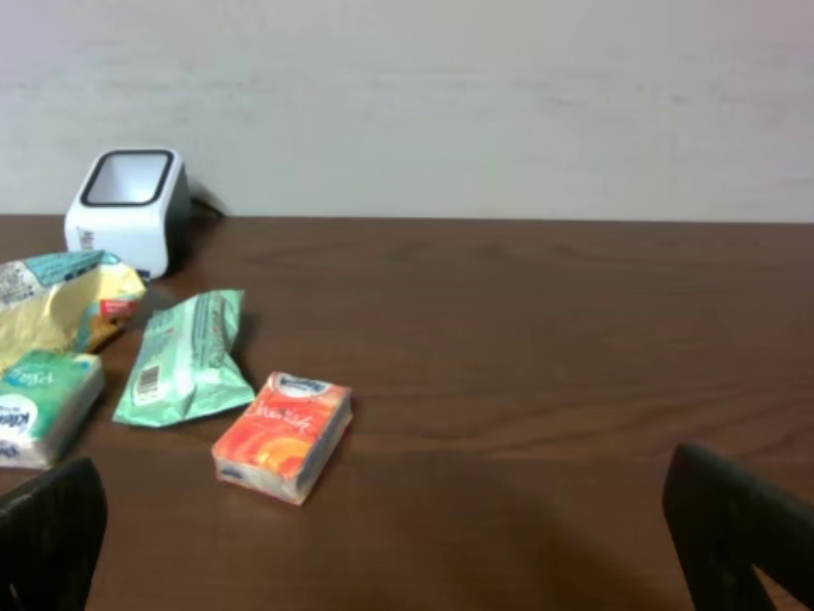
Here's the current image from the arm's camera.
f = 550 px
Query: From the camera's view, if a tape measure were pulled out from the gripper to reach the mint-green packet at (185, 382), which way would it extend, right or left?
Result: left
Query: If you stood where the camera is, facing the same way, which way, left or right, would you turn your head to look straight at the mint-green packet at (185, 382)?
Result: left
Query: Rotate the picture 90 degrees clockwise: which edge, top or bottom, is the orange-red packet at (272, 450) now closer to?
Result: top
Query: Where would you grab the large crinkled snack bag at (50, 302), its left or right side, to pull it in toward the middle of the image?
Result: right
